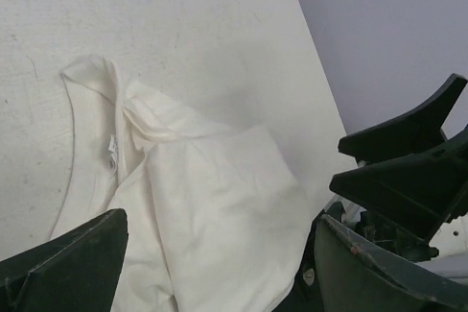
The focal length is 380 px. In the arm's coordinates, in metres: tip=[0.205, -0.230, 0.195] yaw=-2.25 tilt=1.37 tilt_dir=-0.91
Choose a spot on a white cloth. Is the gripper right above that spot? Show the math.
White cloth: at (211, 197)
Where the gripper would land: (29, 262)
Gap right in the image ≈ 0.151 m
Gap up in the image ≈ 0.083 m
Image right, in the arm's axes = (cos(yaw), sin(yaw)) = (cos(-2.25), sin(-2.25)) = (-0.628, -0.778)
Image up, in the arm's axes = (-sin(yaw), cos(yaw)) = (0.778, -0.628)
Move = gap right × image right + gap up × image up = 0.151 × (-0.628, -0.778) + 0.083 × (0.778, -0.628) = (-0.030, -0.170) m
Goal = tip + move = (0.205, -0.230) + (-0.030, -0.170) = (0.175, -0.400) m
Length of the move = √((-0.030)² + (-0.170)²) = 0.173 m
Lined up (within 0.02 m)? 0.173 ≥ 0.02, so no
